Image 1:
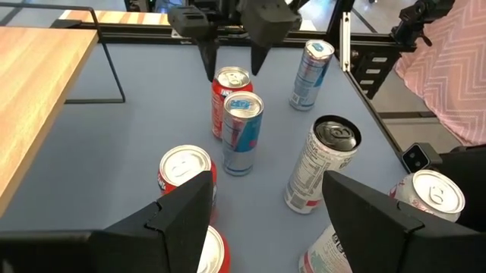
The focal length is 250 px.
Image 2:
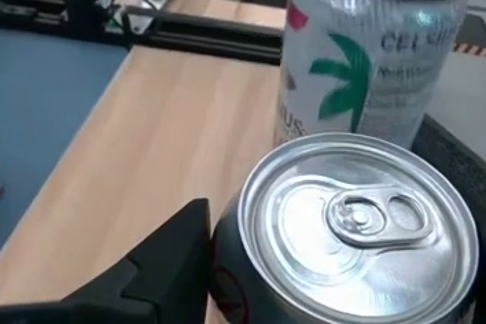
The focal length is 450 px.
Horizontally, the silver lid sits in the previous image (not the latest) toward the right.
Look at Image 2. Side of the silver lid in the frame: right.
